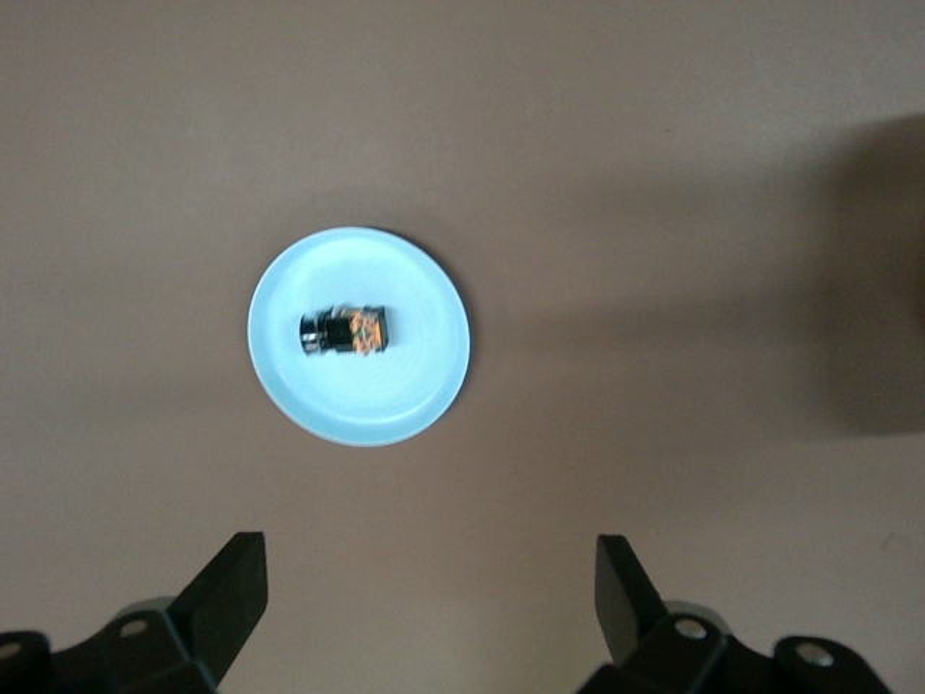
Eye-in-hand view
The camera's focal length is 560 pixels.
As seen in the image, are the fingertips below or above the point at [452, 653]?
above
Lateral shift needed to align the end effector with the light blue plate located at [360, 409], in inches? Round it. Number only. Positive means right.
-3
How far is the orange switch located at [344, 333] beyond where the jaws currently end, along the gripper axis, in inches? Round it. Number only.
11
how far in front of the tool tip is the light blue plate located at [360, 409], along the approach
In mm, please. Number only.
329
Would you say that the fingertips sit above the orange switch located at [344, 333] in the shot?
no
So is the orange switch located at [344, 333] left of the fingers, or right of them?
left
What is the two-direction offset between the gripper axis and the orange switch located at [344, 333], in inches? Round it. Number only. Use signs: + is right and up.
-3, 2
